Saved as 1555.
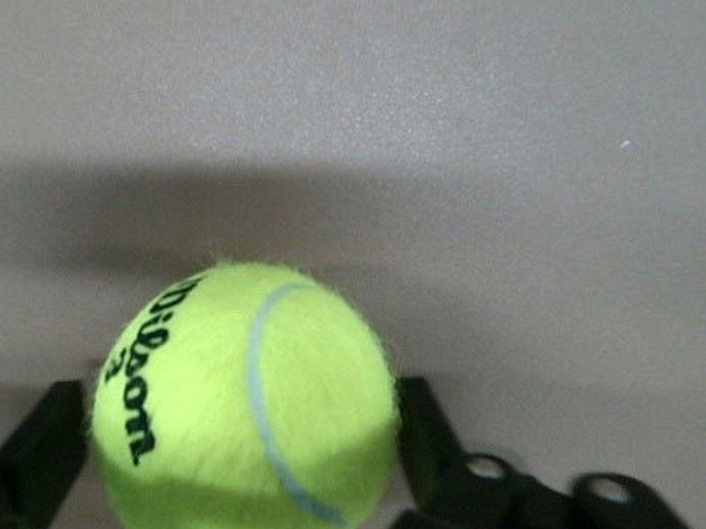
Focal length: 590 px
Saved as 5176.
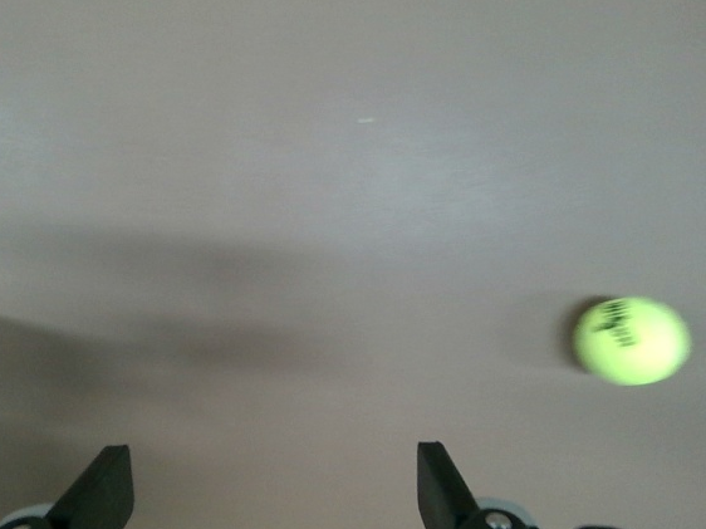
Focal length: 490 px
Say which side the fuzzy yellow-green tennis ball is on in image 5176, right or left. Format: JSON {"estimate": "right"}
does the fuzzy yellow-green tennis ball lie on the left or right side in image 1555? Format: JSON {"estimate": "left"}
